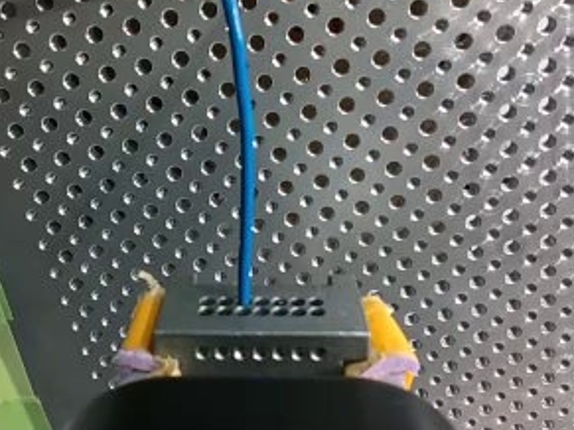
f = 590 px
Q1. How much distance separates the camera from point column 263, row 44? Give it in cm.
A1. 30.5 cm

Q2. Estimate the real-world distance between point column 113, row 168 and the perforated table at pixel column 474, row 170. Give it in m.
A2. 0.200 m

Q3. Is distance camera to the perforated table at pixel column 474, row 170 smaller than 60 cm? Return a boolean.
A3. True

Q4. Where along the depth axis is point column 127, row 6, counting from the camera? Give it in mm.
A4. 295 mm

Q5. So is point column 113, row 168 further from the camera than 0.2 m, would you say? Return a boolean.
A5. True

